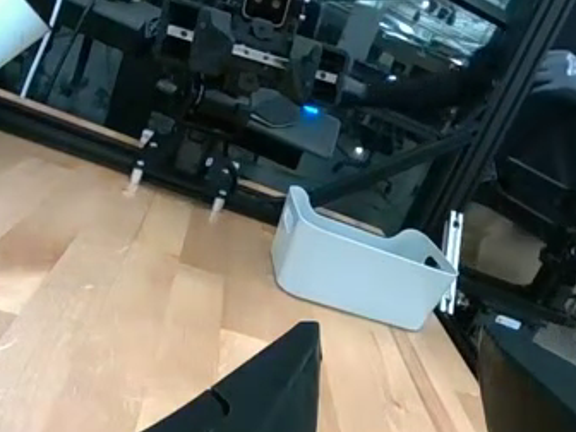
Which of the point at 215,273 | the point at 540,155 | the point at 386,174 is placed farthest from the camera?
the point at 540,155

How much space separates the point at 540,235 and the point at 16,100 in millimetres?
819

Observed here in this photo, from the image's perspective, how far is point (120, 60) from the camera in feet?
3.649

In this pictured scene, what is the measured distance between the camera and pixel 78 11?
1072mm

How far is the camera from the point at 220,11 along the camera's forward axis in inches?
21.52

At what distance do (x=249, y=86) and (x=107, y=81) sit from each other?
2.087 ft

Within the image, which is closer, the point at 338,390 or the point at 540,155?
the point at 338,390

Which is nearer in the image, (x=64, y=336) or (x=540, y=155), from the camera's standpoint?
(x=64, y=336)

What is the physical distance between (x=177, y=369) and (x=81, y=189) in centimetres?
30.8

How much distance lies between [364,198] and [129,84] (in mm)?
560

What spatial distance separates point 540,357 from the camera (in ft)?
0.272

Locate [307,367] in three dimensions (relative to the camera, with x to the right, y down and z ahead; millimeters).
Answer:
(3, 24, 85)

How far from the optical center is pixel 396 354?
55.9cm

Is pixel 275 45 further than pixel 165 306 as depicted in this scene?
Yes

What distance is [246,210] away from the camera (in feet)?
2.516

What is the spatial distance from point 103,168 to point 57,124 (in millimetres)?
99

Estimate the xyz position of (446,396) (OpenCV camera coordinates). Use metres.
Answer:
(0.153, 0.174, 0.513)

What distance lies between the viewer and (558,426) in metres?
0.068

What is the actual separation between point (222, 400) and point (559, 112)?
3.384 ft

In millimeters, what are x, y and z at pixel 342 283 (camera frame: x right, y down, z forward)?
(59, 72, 586)

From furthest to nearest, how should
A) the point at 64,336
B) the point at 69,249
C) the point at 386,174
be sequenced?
the point at 386,174
the point at 69,249
the point at 64,336

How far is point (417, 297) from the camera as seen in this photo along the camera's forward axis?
600 millimetres

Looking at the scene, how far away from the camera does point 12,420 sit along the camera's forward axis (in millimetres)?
308
